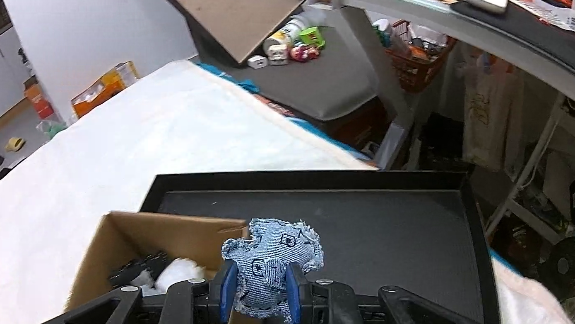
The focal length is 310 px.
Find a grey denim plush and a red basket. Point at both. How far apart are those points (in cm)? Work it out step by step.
Grey denim plush: at (277, 244), depth ≈ 12.9 cm
Red basket: at (415, 74), depth ≈ 46.4 cm
Offset in the image plane ≈ 34.9 cm
Depth offset = 46.4 − 12.9 = 33.5 cm
Distance = √(offset in the image plane² + depth offset²) = √(34.9² + 33.5²) = 48.4 cm
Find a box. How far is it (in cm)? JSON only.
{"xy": [123, 237], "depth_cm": 28.4}
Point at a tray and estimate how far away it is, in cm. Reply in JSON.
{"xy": [411, 231], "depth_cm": 30.2}
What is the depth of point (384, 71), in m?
0.44
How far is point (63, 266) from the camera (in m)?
0.35
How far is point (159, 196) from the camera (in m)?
0.39
